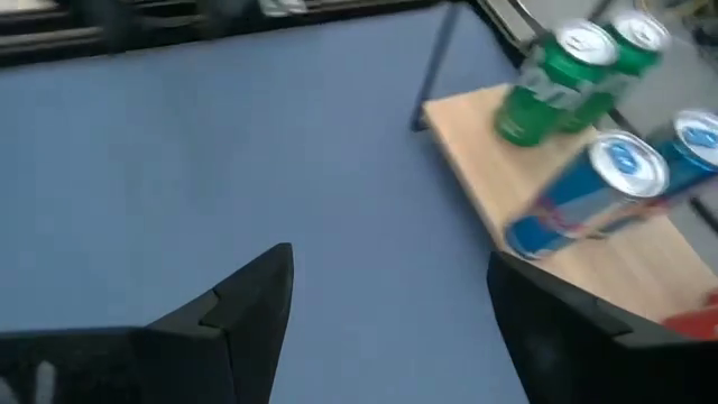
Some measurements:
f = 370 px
Q1. What depth would a depth sensor at the camera report for the blue can at column 684, row 139, in inches?
A1. 9.9 inches.

Q2. What lateral offset separates the green canned beverage at column 642, row 35 from the gripper's fingertips, in inches?
A2. 9.3 inches right.

Q3. What's the planar correction from the current tool axis to the blue can at column 684, row 139, in inches?
A3. 8.4 inches right, 0.4 inches up.

Q4. From what the wrist cam shows, up or down to be dead-on the green canned beverage at column 642, row 35?
A4. Up.

